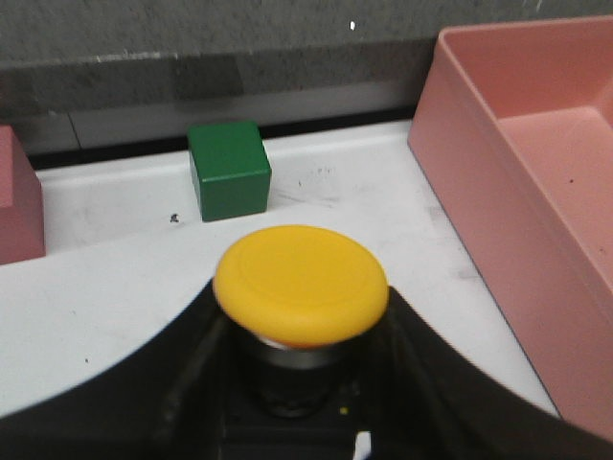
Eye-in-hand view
<question>So how far is point (344,399) from point (477,285), in millimetres? Number only.</question>
<answer>261</answer>
<question>how far away is point (160,189) from point (16,114)
(Unit: millimetres) Number only.</question>
<answer>101</answer>
<question>How far away from the viewer does point (16,114) sit, in millimetres? Number only.</question>
<answer>296</answer>
<question>how far is point (56,91) from point (191,87) in real life
(Unit: millimetres) Number only.</question>
<answer>81</answer>
<question>I'm trying to tell which is farther from the camera, point (56,91) or point (160,189).</question>
<answer>point (160,189)</answer>
<question>depth of point (191,87)
(Unit: millimetres) Number only.</question>
<answer>320</answer>
